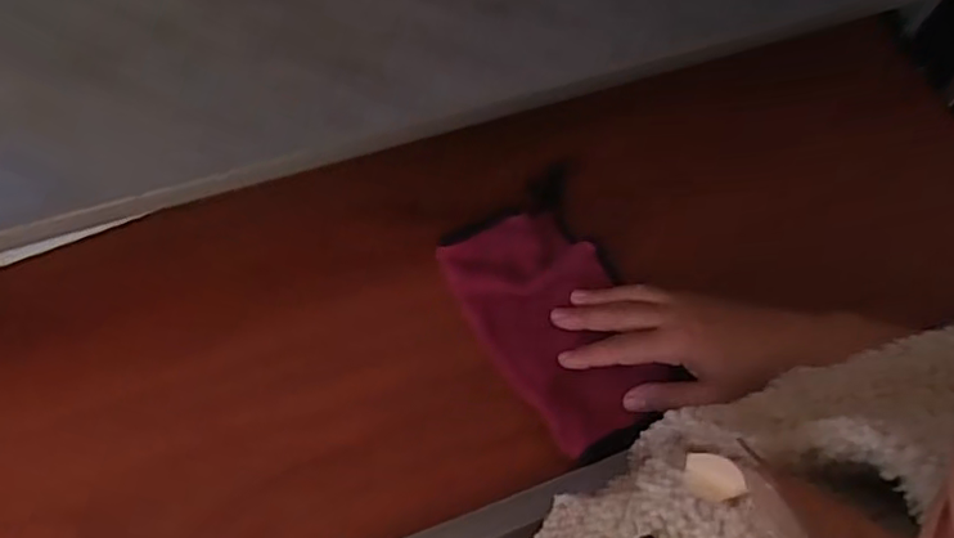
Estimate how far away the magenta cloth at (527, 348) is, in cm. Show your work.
Edge pixels: (489, 224), (626, 427)
Actual span ≈ 17.2 cm
Apparent span = √((626 - 489)² + (427 - 224)²) = 245 px
Focal length ≈ 730 px
Depth = focal length · actual span / apparent span = 730 · 17.2 / 245 = 51.2 cm
